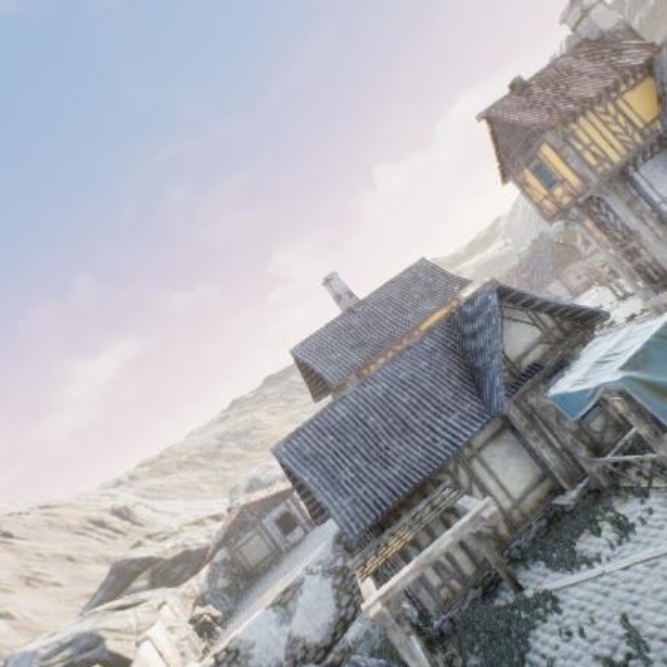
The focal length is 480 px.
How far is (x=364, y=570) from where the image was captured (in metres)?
10.5

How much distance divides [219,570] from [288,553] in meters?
4.70

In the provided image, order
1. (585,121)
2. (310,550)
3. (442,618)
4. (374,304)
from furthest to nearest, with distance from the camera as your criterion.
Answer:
(310,550) > (374,304) > (585,121) > (442,618)

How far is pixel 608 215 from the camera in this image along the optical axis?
23.3 metres

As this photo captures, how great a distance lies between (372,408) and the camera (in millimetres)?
14852

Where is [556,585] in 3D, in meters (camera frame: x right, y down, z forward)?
(5.09, 5.79, 10.92)

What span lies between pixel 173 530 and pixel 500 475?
41.3m

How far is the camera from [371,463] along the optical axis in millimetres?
13414

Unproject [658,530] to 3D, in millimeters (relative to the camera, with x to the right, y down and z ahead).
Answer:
(7010, 4267, 10320)

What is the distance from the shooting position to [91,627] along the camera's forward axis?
2551 centimetres

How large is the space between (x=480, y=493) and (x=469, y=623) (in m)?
3.19

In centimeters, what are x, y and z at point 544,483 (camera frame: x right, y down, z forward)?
(607, 434, 1378)

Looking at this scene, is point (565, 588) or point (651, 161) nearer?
point (565, 588)

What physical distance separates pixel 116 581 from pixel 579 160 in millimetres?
45868

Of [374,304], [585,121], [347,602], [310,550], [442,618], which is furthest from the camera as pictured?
[310,550]

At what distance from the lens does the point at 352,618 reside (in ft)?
47.3

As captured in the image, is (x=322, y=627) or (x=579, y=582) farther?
(x=322, y=627)

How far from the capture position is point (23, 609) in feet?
167

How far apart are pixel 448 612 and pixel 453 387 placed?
6.11 metres

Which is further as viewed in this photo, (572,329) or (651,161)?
(651,161)

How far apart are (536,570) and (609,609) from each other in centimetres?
276

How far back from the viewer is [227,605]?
97.5 ft

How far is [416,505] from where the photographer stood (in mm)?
12856
